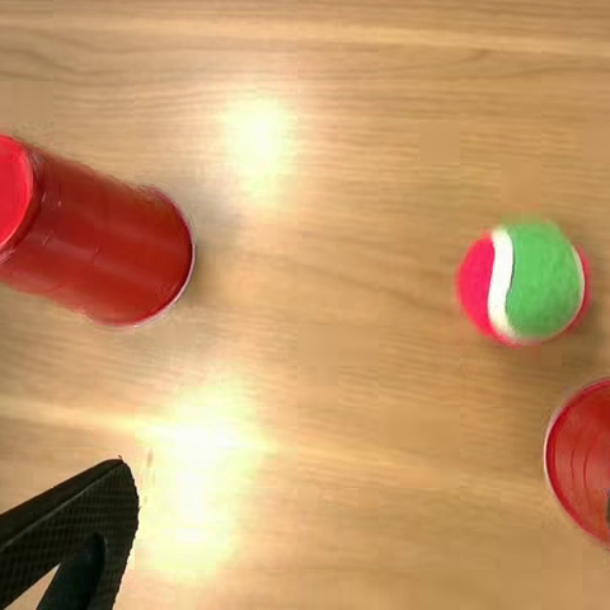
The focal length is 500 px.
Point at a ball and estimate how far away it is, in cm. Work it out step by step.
Location: (522, 281)
Edge pixels: (473, 322), (573, 246)
Apparent size = √((573 − 473)² + (322 − 246)²) = 126 px
Actual size ≈ 6.1 cm
Depth = focal length × actual size / apparent size = 500 × 6.1 / 126 = 24.2 cm
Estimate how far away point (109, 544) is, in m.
0.09
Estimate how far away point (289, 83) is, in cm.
33.1
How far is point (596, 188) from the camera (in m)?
0.30
